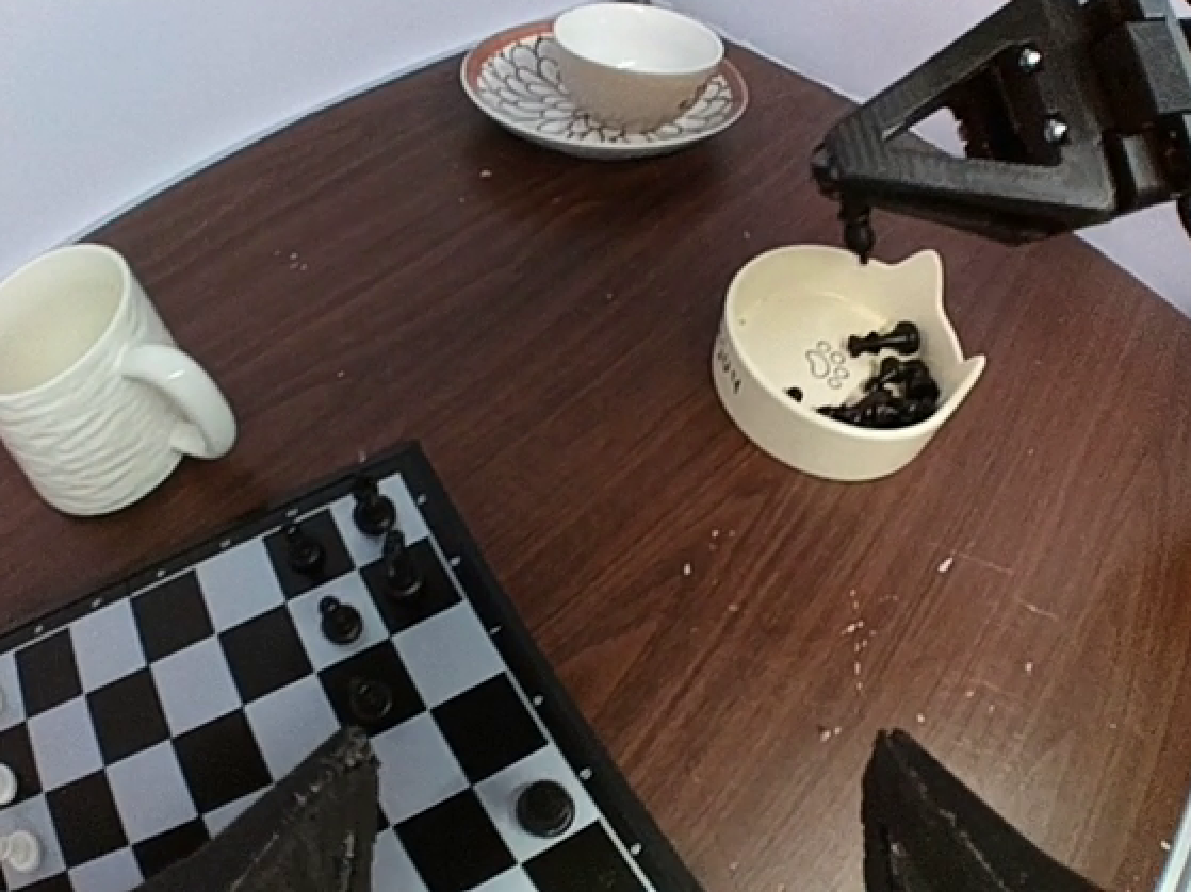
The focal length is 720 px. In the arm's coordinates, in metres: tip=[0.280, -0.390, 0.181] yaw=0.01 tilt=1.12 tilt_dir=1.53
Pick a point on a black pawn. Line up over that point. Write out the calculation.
Black pawn: pixel (546, 812)
Where the gripper would land: (573, 848)
Gap right in the image ≈ -0.010 m
Gap up in the image ≈ 0.011 m
Image right, in the arm's axes = (cos(yaw), sin(yaw)) = (cos(0.01), sin(0.01)) = (1.000, 0.010)
Image up, in the arm's axes = (-sin(yaw), cos(yaw)) = (-0.010, 1.000)
Move = gap right * image right + gap up * image up = -0.010 * (1.000, 0.010) + 0.011 * (-0.010, 1.000) = (-0.010, 0.011) m
New position = tip + move = (0.280, -0.390) + (-0.010, 0.011) = (0.270, -0.379) m
Distance to move = sqrt((-0.010)^2 + 0.011^2) = 0.015 m
Lined up before moving (within 0.02 m)? 0.015 < 0.02, so yes
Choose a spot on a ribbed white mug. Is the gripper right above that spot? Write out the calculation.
Ribbed white mug: pixel (73, 369)
Where the gripper would land: (573, 848)
Gap right in the image ≈ -0.204 m
Gap up in the image ≈ 0.132 m
Image right, in the arm's axes = (cos(yaw), sin(yaw)) = (cos(0.01), sin(0.01)) = (1.000, 0.010)
Image up, in the arm's axes = (-sin(yaw), cos(yaw)) = (-0.010, 1.000)
Move = gap right * image right + gap up * image up = -0.204 * (1.000, 0.010) + 0.132 * (-0.010, 1.000) = (-0.205, 0.130) m
New position = tip + move = (0.280, -0.390) + (-0.205, 0.130) = (0.075, -0.260) m
Distance to move = sqrt((-0.205)^2 + 0.130^2) = 0.243 m
Lined up (within 0.02 m)? 0.243 >= 0.02, so no
